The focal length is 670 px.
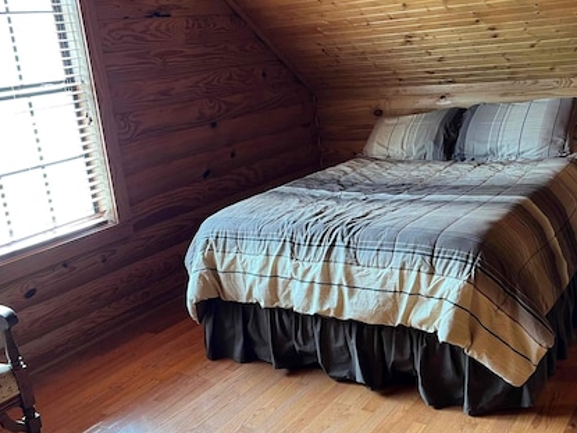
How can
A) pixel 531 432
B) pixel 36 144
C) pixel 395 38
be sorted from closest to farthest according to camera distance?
1. pixel 531 432
2. pixel 36 144
3. pixel 395 38

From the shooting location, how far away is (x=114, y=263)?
3381mm

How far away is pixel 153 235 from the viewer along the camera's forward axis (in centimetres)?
357

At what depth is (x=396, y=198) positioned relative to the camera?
2.84 m

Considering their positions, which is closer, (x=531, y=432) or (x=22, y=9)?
(x=531, y=432)

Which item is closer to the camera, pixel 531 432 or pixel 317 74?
pixel 531 432

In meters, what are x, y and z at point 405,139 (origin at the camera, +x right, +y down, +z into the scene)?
(0.66, -0.43, 3.76)

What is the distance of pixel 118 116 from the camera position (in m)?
3.32

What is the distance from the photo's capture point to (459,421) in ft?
7.38

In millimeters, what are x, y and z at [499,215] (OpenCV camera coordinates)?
(761, -4, 2378)

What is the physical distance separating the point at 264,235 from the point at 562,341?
1208 mm

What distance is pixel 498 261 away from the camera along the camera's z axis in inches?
86.0

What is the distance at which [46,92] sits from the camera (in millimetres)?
3062

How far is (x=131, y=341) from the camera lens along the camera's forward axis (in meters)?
3.26

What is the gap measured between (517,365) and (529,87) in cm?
208

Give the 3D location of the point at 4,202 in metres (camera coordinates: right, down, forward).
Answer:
(-1.20, -0.06, 2.96)

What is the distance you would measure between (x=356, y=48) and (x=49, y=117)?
1.79 metres

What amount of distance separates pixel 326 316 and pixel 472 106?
5.88 feet

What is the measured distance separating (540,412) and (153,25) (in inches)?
100

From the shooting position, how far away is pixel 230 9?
391 centimetres

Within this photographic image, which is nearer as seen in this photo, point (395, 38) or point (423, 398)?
point (423, 398)

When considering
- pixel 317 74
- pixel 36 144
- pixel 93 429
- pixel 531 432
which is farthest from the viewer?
pixel 317 74

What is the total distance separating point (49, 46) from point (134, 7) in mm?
502
